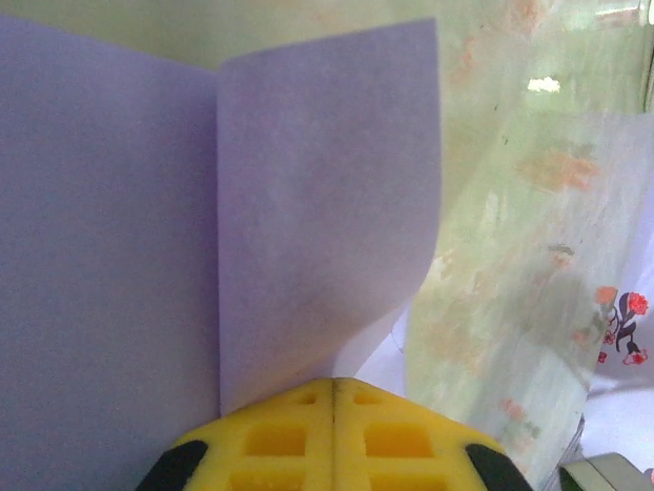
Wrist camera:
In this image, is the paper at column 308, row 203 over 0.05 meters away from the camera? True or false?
True.
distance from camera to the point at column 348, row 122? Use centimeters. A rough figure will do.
7 centimeters.
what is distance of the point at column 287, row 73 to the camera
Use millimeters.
65 millimeters.
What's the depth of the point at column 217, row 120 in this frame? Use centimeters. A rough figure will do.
6 centimeters.
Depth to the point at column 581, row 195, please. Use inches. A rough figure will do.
10 inches.
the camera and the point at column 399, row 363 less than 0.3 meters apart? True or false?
True.
